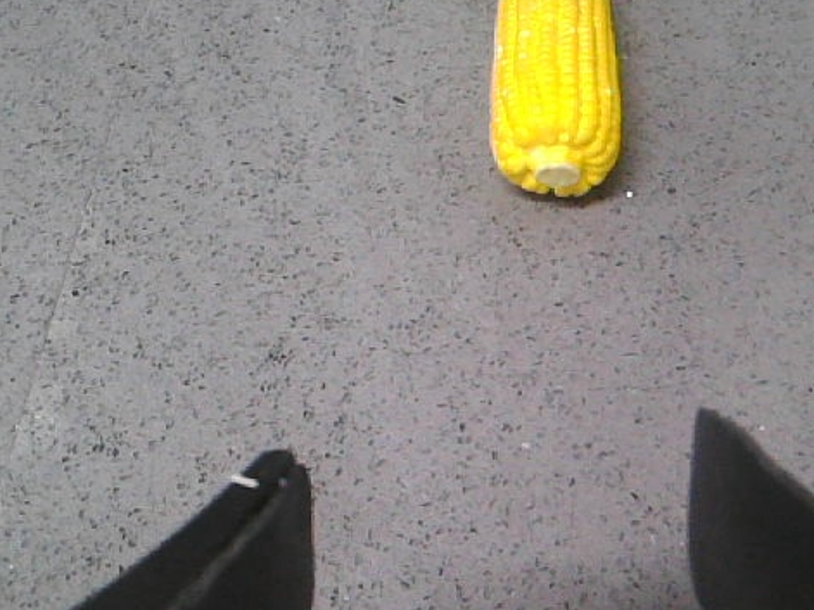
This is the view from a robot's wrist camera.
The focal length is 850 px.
distance from fingertips to the corn at (553,78):
23.2 centimeters.
